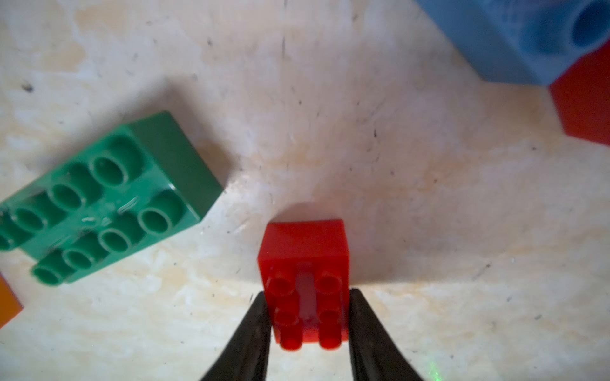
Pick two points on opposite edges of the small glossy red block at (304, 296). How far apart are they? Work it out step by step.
Real span ≈ 4.7 cm
Opposite edges: (301, 222), (307, 342)
Span in pixels = √((307 - 301)² + (342 - 222)²) = 120 px
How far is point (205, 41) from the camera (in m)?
0.06
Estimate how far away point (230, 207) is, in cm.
8.7
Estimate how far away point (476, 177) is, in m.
0.08
